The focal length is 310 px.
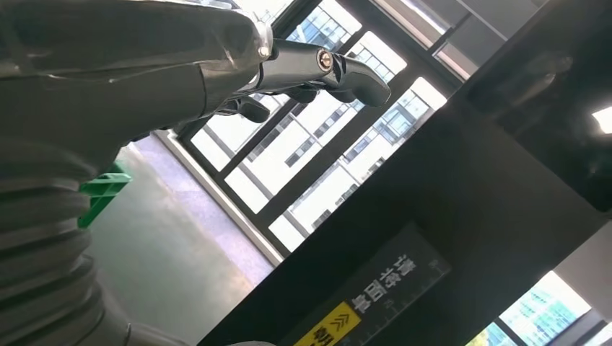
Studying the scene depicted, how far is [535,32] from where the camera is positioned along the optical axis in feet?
0.758

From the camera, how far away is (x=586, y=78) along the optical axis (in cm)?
22.4

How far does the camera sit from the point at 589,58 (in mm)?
224

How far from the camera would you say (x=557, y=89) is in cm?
22.8

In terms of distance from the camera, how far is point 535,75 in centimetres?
23.1

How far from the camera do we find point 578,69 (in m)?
0.225

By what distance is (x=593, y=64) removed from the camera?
223 mm

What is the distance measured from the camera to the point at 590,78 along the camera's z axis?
0.224 meters
